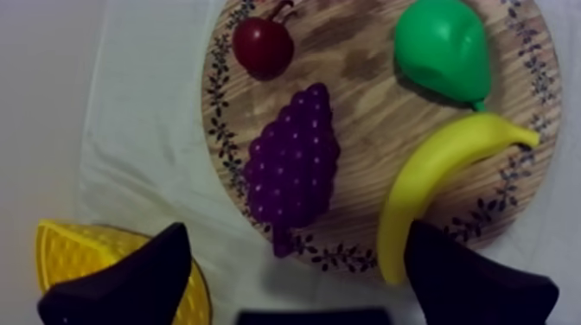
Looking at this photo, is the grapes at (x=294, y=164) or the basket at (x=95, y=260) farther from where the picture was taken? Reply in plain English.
The basket is more distant.
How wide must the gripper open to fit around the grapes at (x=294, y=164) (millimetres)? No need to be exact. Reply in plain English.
Approximately 68 millimeters.
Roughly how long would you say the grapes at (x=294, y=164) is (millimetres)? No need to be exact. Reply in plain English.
It comes to about 131 millimeters.
